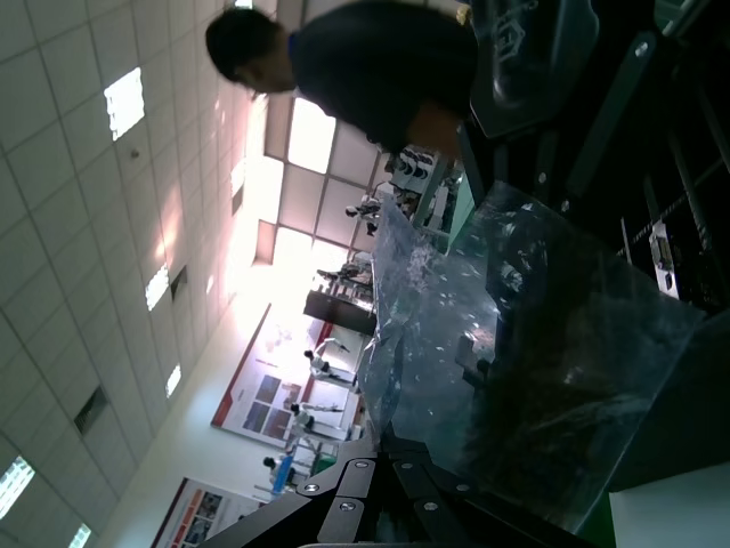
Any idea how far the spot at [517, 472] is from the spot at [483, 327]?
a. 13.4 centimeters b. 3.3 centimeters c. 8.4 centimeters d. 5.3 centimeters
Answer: d. 5.3 centimeters
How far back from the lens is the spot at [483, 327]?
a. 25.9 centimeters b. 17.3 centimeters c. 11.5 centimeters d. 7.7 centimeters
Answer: b. 17.3 centimeters
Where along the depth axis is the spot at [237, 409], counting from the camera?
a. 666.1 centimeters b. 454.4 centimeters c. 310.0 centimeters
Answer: a. 666.1 centimeters
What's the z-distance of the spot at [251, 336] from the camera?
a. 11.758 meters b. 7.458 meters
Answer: b. 7.458 meters
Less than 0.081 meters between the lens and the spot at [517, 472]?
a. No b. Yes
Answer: a. No
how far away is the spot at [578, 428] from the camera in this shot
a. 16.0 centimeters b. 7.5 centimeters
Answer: a. 16.0 centimeters
